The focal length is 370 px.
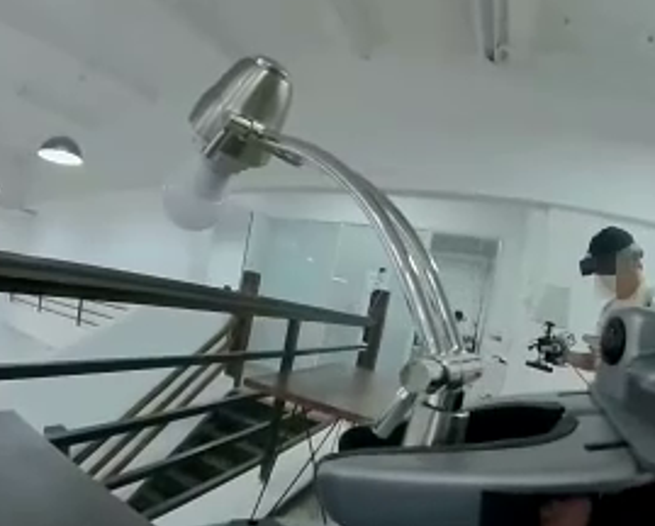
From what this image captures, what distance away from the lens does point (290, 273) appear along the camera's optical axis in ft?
18.585

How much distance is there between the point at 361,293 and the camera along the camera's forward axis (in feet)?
17.381

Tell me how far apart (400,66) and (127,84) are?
3.337 metres

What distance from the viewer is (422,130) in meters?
3.476

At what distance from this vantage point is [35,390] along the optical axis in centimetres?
174.9

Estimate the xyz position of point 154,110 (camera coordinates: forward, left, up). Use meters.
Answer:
(4.735, 2.295, 2.228)

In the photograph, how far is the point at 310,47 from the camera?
12.827ft

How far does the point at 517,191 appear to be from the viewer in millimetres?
3082

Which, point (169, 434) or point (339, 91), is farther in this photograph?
point (339, 91)

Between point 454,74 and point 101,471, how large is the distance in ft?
14.893

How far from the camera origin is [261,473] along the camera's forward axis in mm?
1685

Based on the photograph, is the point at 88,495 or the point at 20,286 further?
the point at 20,286

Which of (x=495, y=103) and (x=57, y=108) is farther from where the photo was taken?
(x=57, y=108)

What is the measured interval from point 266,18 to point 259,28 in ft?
0.538

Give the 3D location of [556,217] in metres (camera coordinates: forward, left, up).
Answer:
(2.975, -1.883, 0.420)

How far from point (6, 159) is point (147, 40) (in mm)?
4120

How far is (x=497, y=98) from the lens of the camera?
10.712 feet

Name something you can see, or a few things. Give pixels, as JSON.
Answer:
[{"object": "lamp", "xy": [242, 113]}]
